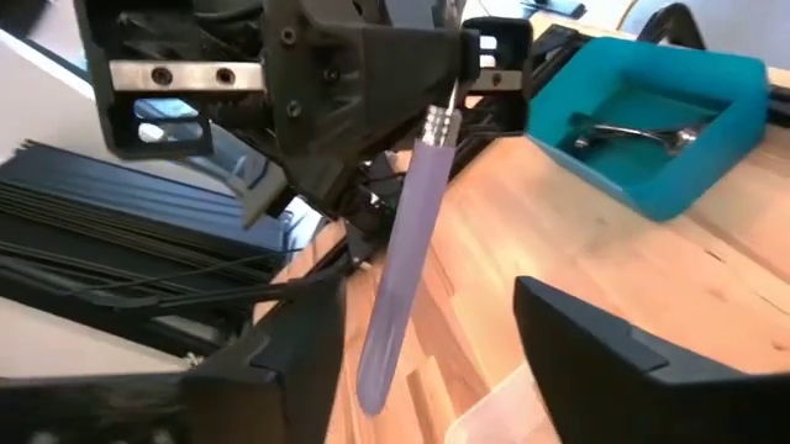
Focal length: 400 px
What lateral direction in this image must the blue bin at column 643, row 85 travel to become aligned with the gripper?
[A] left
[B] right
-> A
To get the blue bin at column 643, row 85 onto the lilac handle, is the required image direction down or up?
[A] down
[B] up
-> A
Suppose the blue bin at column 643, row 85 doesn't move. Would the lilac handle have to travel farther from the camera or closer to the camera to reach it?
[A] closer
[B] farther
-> B
